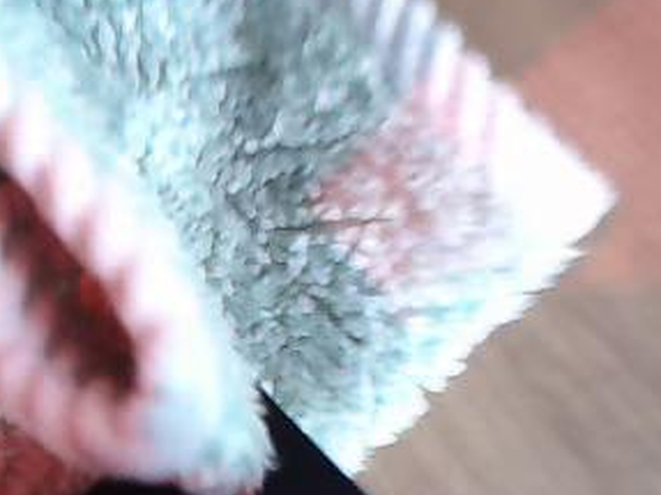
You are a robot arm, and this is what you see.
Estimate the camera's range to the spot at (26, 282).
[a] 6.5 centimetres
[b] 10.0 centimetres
[b] 10.0 centimetres
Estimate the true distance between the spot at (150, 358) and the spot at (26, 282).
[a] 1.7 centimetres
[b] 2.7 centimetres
[a] 1.7 centimetres
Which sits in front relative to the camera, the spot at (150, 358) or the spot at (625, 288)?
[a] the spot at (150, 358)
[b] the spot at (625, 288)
[a] the spot at (150, 358)
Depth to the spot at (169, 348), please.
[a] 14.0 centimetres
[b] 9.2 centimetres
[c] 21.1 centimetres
[b] 9.2 centimetres
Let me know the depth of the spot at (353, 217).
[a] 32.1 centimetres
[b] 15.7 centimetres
[b] 15.7 centimetres
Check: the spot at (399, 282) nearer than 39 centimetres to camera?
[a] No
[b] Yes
[b] Yes
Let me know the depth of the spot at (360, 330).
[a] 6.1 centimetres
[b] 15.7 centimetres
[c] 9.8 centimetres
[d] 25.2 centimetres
[b] 15.7 centimetres
